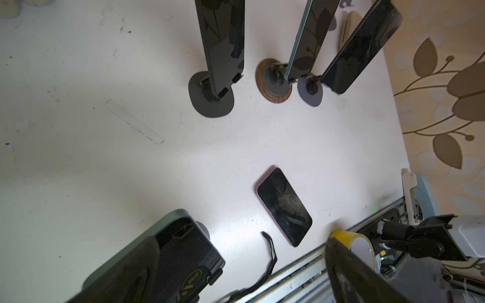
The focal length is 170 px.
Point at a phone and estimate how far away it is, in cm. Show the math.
Location: (273, 190)
Edge pixels: (264, 175), (304, 235)
Size in the image = √((304 - 264)² + (235 - 175)²) = 72 px
Actual size ≈ 14.6 cm
Depth = focal length · actual size / size in the image = 170 · 14.6 / 72 = 34.5 cm
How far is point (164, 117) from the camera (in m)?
0.267
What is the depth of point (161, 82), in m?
0.271
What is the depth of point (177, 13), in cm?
29.7
